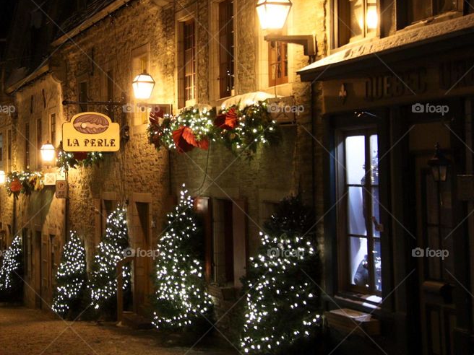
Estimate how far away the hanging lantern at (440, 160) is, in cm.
751.2
